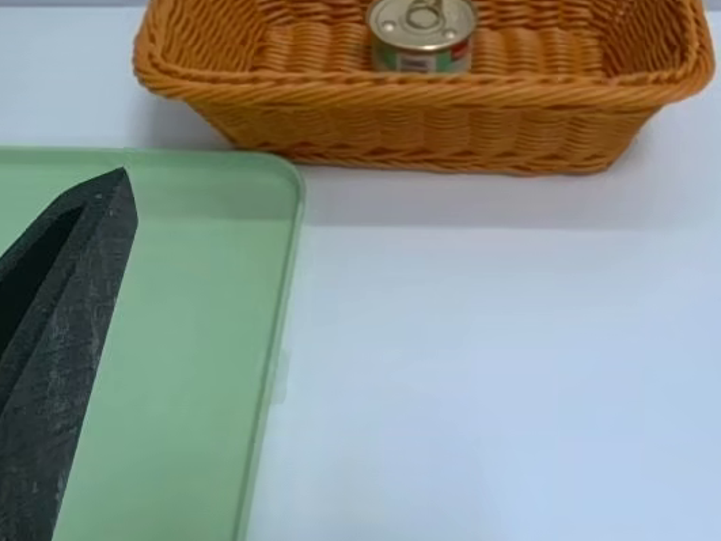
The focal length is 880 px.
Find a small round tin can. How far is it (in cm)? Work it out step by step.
Location: (422, 14)
Opposite edges: (370, 27), (475, 27)
Apparent size = 475 - 370 = 105 px
True size: about 6.2 cm
Depth = focal length * true size / apparent size = 880 * 6.2 / 105 = 52.0 cm
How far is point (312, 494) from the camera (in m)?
0.380
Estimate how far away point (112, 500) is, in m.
0.380
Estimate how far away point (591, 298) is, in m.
0.444
